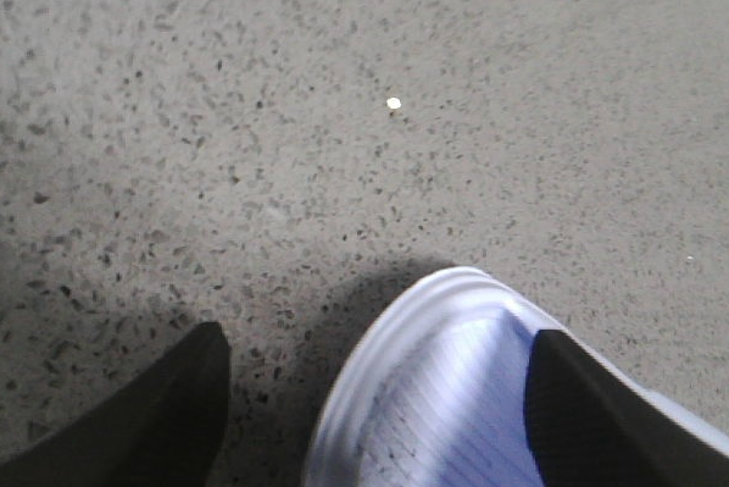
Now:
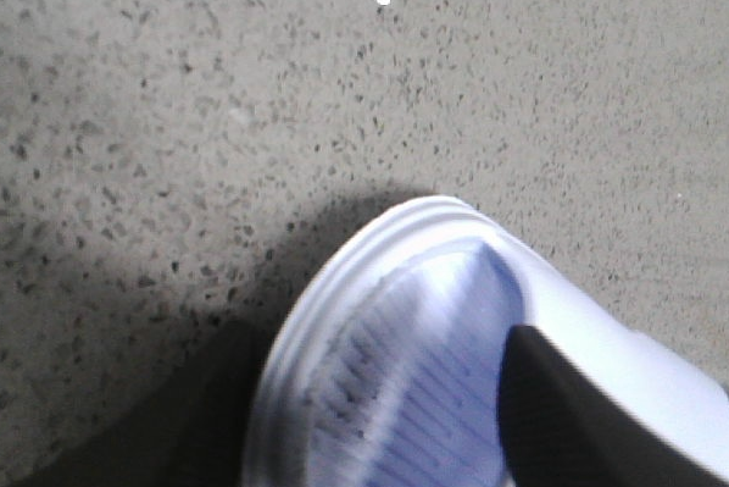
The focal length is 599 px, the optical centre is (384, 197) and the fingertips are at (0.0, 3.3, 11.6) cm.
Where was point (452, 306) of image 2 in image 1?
[480, 370]
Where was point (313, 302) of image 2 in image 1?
[356, 371]
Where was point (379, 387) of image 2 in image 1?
[417, 446]
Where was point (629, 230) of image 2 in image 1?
[643, 294]
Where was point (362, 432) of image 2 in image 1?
out of view
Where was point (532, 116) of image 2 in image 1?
[536, 194]
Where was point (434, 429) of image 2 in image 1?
out of view
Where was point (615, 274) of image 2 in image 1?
[632, 338]
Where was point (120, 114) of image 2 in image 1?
[182, 222]
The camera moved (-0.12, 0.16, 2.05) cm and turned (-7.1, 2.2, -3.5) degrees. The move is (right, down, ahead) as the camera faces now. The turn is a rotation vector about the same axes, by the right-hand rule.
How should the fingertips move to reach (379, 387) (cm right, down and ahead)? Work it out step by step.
In image 1: (417, 446)
Lens distortion: small, but the shift is too small to rely on once the turn is undone
Estimated depth ≈ 12.2 cm
Right of the camera = (x − centre x) × depth / focal length = (379 − 384) × 12.2 / 599 = -0.1 cm
Down from the camera = (y − centre y) × depth / focal length = (387 − 197) × 12.2 / 599 = 3.9 cm
Offset = (right, down, depth) − fingertips = (-0.1, 3.9, 12.2) − (0.0, 3.3, 11.6) = (-0.1, 0.6, 0.6) cm
Between the fingers? yes
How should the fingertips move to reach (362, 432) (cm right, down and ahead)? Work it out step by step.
In image 1: out of view, so can't triangulate
Estimated depth ≈ 11.9 cm
Right of the camera = (x − centre x) × depth / focal length = (362 − 384) × 11.9 / 599 = -0.4 cm
Down from the camera = (y − centre y) × depth / focal length = (432 − 197) × 11.9 / 599 = 4.7 cm
Offset = (right, down, depth) − fingertips = (-0.4, 4.7, 11.9) − (0.0, 3.3, 11.6) = (-0.4, 1.4, 0.3) cm
Between the fingers? maybe
